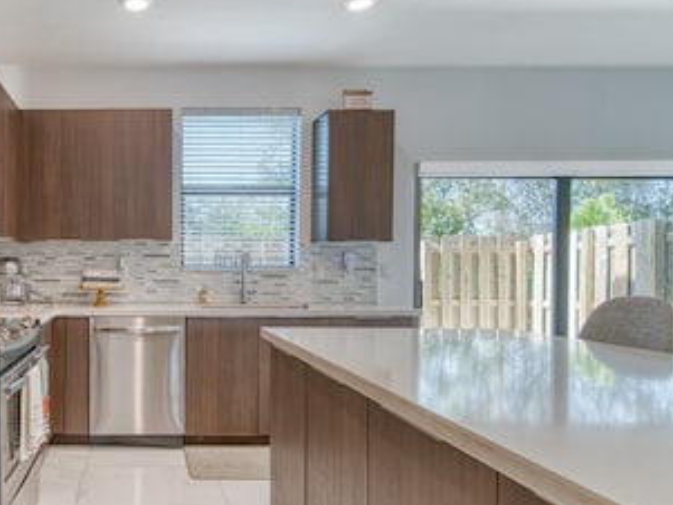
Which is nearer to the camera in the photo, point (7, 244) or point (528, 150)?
point (7, 244)

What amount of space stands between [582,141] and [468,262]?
49.1 inches

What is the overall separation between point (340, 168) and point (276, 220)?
2.13 feet

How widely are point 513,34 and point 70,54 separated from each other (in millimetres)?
2906

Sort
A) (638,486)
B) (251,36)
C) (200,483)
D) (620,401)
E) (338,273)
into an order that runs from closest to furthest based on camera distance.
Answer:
1. (638,486)
2. (620,401)
3. (200,483)
4. (251,36)
5. (338,273)

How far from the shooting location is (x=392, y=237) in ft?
15.3

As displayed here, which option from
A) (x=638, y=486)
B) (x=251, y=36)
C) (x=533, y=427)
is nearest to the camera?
(x=638, y=486)

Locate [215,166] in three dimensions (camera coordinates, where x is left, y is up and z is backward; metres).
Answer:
(0.93, 0.65, -4.63)

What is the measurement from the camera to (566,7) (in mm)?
4028

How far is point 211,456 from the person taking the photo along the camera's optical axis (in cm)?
372

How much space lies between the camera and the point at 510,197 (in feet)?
17.0

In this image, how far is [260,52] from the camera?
4.32 metres

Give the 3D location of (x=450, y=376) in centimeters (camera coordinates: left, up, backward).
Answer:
(-24, -29, -152)

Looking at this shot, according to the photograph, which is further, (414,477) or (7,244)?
(7,244)

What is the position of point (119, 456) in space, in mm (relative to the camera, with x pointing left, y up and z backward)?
(1347, -1278, -3599)

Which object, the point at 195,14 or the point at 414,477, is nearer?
the point at 414,477

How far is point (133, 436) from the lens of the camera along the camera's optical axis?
382cm

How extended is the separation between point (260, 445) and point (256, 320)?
2.72 ft

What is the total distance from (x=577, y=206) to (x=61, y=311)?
390 cm

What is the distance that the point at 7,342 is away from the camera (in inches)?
84.2

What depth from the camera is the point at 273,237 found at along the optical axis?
4.74 m

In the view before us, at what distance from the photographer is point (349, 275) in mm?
4863

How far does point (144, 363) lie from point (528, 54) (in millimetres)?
3431
